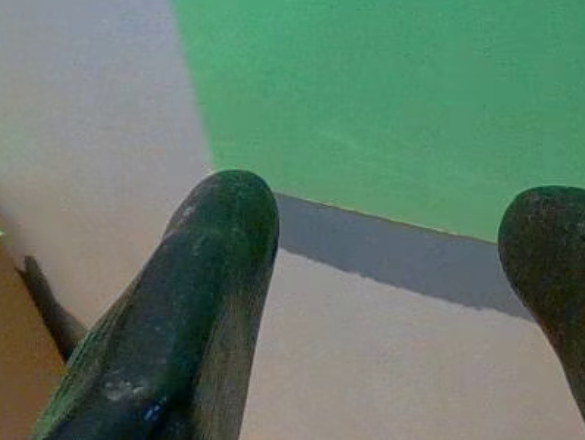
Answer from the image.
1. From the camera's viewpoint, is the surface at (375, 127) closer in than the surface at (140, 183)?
yes
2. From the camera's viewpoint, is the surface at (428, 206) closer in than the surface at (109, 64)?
yes
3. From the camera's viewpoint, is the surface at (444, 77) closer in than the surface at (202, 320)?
no
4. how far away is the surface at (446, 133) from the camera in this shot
10.0 inches
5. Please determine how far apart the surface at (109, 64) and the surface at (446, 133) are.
10.0 inches
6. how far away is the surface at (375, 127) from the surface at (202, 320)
8.9 inches
